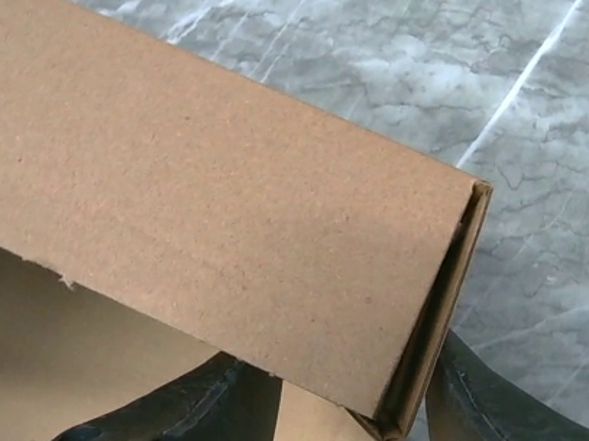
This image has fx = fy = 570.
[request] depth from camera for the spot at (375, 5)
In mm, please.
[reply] ~205 millimetres
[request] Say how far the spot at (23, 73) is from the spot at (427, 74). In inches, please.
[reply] ~5.0 inches
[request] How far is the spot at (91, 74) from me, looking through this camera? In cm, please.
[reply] ~12.0 centimetres
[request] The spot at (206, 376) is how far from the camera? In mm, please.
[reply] ~105 millimetres
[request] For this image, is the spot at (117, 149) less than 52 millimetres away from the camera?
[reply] no
